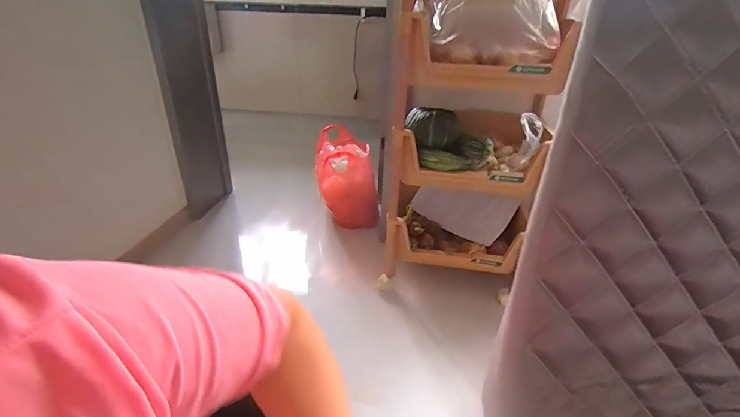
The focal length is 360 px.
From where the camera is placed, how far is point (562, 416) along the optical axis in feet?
0.779

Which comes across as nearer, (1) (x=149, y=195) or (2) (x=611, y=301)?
(2) (x=611, y=301)

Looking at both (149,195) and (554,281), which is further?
(149,195)

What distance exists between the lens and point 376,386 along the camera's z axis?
0.819m

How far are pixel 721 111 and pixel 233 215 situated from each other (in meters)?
1.648

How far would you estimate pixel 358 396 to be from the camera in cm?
78.5

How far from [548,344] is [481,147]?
64.5cm

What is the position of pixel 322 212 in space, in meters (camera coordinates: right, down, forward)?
(-0.226, 0.018, 1.713)

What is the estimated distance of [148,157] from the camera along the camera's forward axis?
98.4 cm

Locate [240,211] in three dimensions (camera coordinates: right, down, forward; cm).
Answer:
(-59.2, 1.2, 165.1)

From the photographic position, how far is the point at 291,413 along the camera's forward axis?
0.978 feet

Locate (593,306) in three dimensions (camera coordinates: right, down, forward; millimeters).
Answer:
(145, 64, 236)

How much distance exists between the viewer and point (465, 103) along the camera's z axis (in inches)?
39.33

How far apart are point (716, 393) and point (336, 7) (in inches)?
94.05

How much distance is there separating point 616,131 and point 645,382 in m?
0.180

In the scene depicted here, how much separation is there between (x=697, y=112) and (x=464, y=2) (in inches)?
25.31

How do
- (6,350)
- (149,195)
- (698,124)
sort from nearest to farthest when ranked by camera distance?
1. (6,350)
2. (698,124)
3. (149,195)

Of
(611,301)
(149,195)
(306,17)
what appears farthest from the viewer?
(306,17)

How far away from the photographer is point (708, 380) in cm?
25.9

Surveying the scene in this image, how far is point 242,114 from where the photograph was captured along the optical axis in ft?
8.130

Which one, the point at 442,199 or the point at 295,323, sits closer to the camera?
the point at 295,323

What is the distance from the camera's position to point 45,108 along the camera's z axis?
712mm

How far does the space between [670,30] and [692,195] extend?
9.6 cm
